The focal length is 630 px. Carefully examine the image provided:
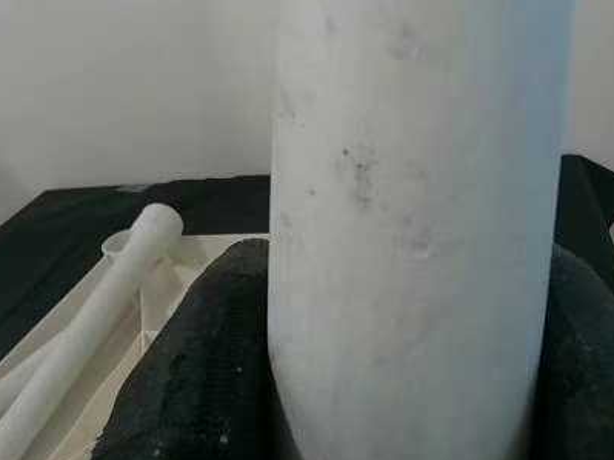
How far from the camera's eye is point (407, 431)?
61 millimetres

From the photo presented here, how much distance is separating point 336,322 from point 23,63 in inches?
35.90

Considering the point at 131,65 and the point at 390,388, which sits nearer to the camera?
the point at 390,388

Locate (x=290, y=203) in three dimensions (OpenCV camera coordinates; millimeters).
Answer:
(-2, -3, 62)

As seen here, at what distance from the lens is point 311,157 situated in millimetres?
59

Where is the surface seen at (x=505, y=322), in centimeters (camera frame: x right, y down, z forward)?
(2.0, 0.9, 6.0)

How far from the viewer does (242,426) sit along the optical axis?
62 millimetres

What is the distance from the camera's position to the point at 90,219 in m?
0.860

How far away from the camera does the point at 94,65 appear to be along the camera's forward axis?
0.827 metres

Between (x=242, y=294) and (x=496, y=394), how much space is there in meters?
0.030

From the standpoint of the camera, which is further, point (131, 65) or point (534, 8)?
point (131, 65)

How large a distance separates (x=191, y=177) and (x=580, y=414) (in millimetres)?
859

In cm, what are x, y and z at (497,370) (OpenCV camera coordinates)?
(1.9, 1.4, 6.1)

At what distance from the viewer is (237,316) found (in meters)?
0.070

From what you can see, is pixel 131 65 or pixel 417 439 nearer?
pixel 417 439

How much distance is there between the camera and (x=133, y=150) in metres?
0.888

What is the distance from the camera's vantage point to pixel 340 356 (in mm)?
61

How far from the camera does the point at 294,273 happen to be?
62mm

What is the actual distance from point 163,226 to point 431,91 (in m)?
0.649
